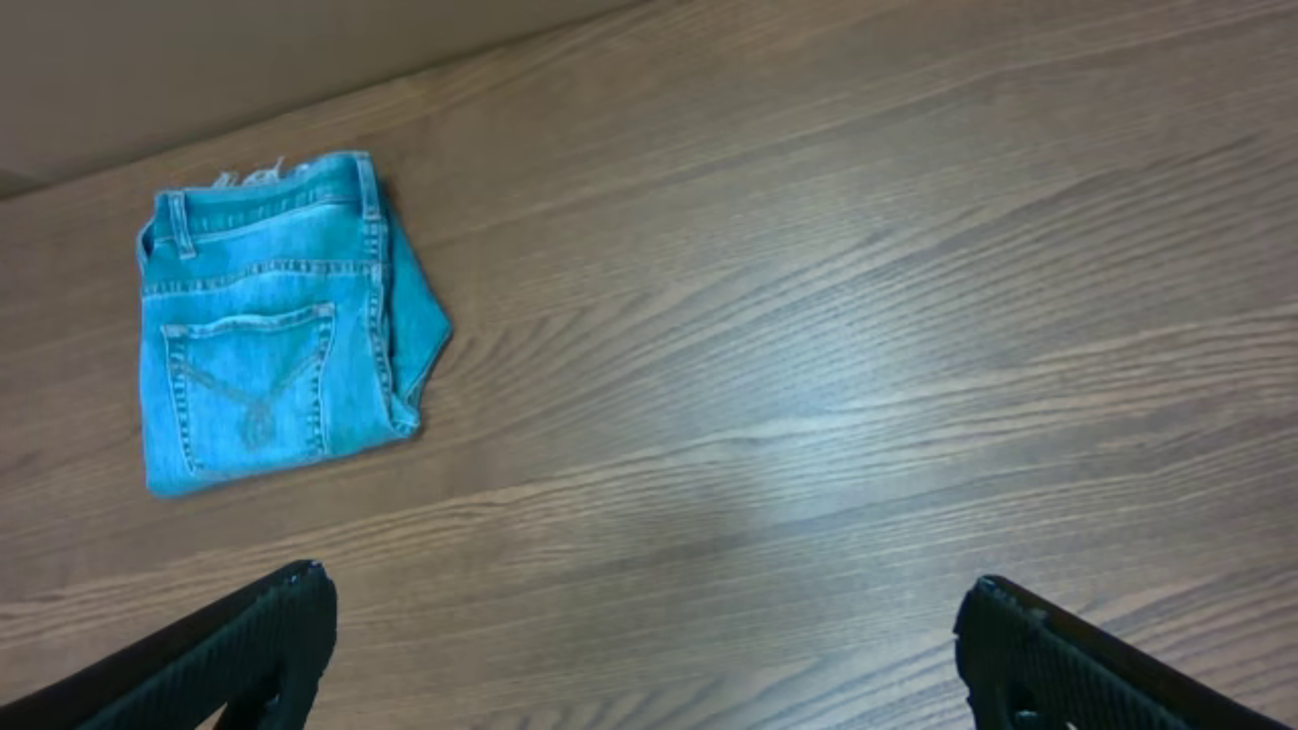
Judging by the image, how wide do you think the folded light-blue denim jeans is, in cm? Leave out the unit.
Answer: 23
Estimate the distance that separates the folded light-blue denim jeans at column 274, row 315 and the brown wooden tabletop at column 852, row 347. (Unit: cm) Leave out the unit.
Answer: 43
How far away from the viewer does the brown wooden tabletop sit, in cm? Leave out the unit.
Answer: 48
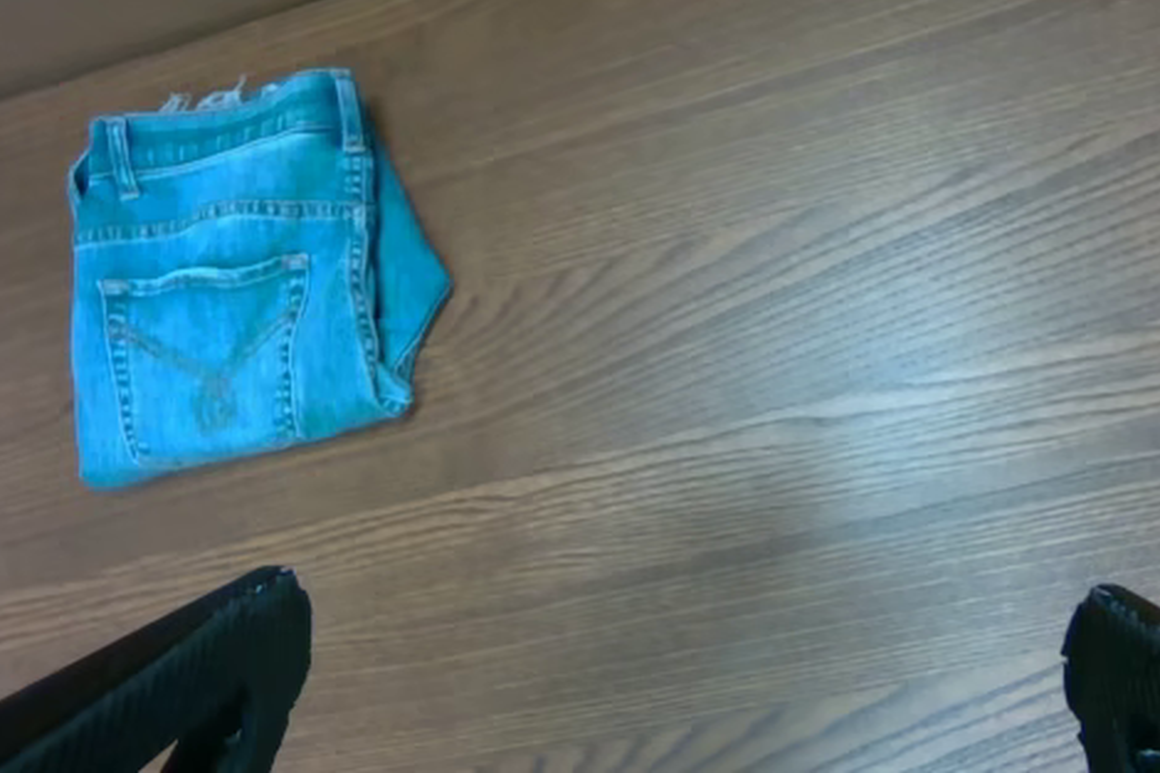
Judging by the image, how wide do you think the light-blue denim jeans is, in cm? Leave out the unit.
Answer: 23
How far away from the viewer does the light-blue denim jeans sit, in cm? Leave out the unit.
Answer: 49
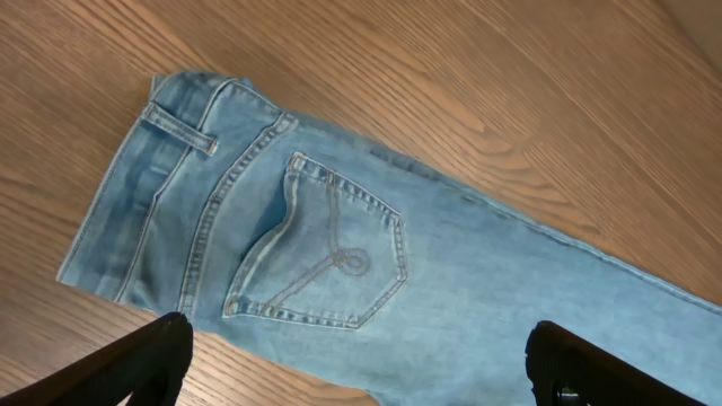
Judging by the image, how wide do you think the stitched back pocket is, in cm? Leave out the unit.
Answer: 14
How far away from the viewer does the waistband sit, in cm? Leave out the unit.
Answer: 31
